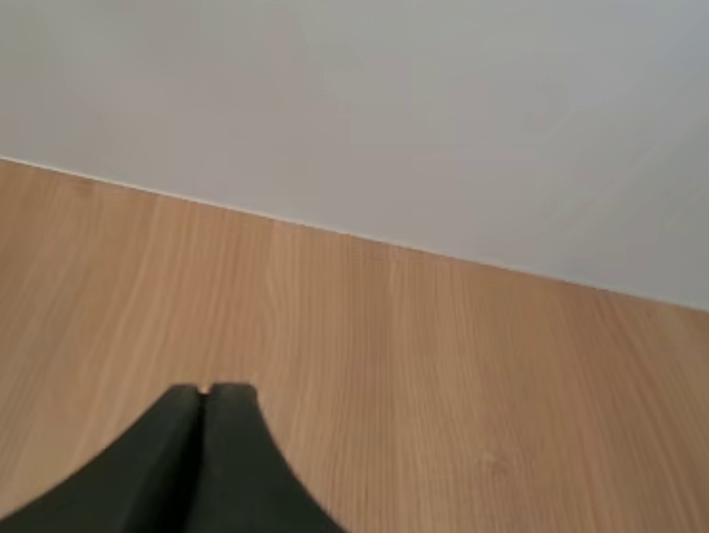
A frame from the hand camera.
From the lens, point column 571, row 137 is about 477 mm away.
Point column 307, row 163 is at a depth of 490 mm.
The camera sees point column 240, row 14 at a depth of 420 mm.
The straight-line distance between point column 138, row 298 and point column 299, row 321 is 98 mm.
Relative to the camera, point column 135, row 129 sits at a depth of 472 mm.
